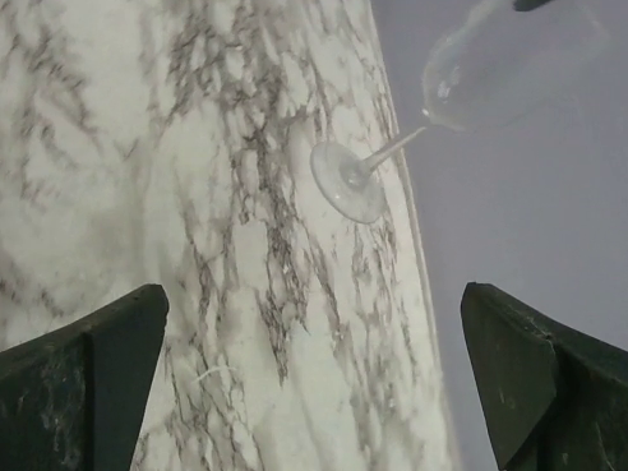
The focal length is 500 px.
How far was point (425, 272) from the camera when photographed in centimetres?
69.1

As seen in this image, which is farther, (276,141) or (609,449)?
(276,141)

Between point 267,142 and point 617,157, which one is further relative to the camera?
point 617,157

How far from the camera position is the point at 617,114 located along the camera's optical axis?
593mm

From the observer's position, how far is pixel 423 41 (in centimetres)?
75.0

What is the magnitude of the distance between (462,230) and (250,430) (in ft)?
1.48

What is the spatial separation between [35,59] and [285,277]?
226mm

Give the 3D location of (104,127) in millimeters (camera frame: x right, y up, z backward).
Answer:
(-120, 62, -292)

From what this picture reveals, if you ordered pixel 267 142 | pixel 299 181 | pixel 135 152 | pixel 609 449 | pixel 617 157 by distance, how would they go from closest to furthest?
pixel 609 449 < pixel 135 152 < pixel 267 142 < pixel 299 181 < pixel 617 157

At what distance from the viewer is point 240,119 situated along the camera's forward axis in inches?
16.01

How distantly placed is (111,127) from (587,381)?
0.28 metres

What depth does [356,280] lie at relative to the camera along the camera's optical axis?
0.51 meters

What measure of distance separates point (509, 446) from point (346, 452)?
13.39 inches

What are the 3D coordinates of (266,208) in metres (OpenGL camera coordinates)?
(-0.038, 0.022, -0.407)

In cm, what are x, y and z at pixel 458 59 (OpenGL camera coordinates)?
(8.3, 10.1, -28.3)

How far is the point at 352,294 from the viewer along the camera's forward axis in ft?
1.63

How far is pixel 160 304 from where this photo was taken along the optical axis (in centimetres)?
14.6

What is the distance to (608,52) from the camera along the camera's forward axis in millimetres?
606

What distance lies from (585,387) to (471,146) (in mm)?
656

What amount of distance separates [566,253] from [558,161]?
0.387 ft

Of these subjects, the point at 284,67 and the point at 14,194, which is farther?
the point at 284,67

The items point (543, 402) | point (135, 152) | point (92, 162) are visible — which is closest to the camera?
point (543, 402)

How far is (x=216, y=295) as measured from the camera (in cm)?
33.6
